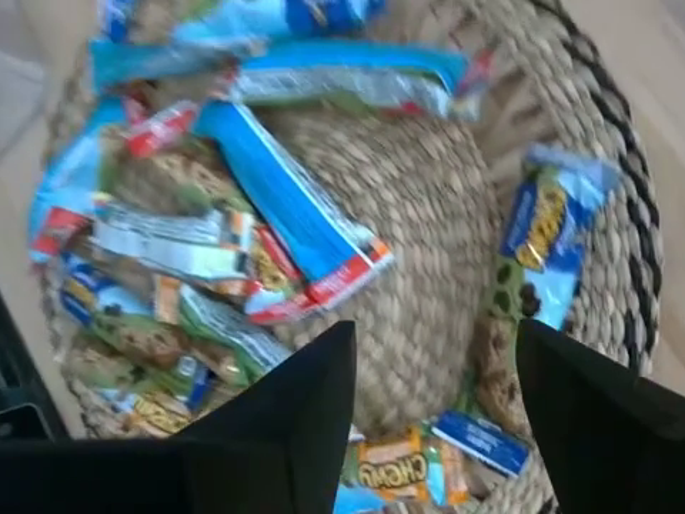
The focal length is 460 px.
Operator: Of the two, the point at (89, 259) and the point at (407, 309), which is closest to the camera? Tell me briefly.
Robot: Going with the point at (407, 309).
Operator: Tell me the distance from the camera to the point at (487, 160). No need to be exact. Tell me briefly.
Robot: 0.20 m.
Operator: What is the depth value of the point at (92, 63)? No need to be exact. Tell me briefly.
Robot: The camera is 0.29 m from the point at (92, 63).
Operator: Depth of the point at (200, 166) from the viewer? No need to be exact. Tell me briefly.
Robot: Roughly 0.25 m.
